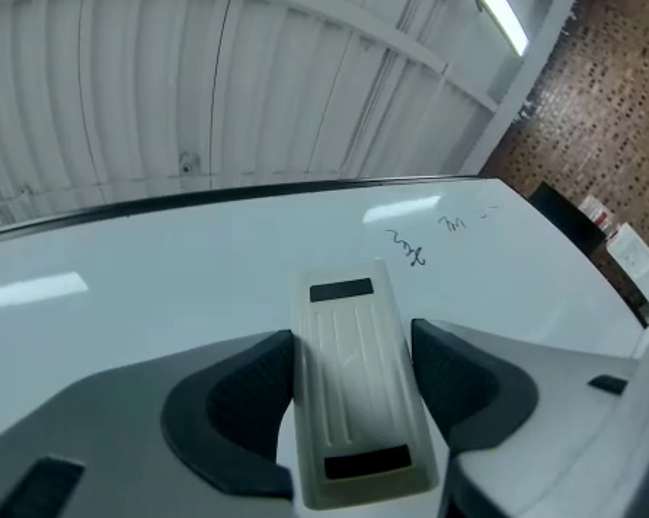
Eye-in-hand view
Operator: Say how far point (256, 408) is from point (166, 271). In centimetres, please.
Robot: About 12.8 cm.
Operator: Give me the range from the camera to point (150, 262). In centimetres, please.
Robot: About 14.9 cm.
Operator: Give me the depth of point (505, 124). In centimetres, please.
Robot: About 166.7 cm.
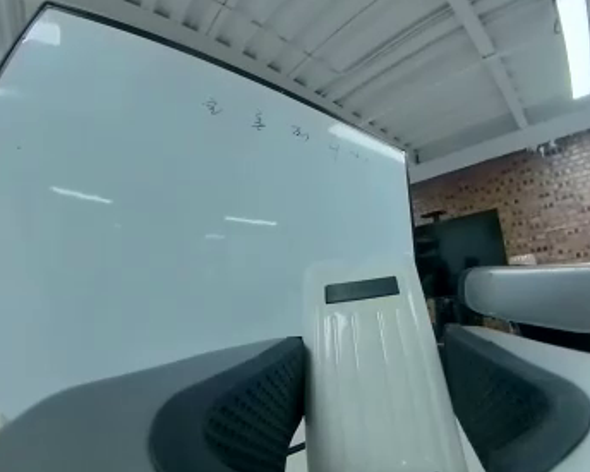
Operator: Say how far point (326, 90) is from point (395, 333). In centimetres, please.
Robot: About 245.8 cm.
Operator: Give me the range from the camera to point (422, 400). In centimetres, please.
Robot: About 7.4 cm.
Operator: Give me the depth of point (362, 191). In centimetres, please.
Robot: About 75.8 cm.
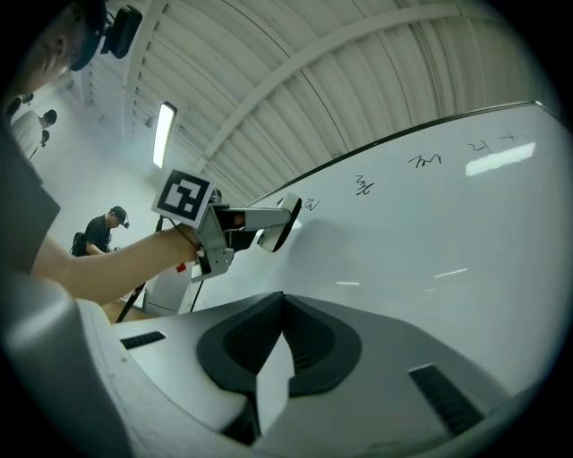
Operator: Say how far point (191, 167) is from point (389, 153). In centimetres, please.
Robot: About 244.9 cm.
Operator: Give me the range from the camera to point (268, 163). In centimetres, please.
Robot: About 165.9 cm.
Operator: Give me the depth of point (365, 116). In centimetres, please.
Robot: About 94.2 cm.
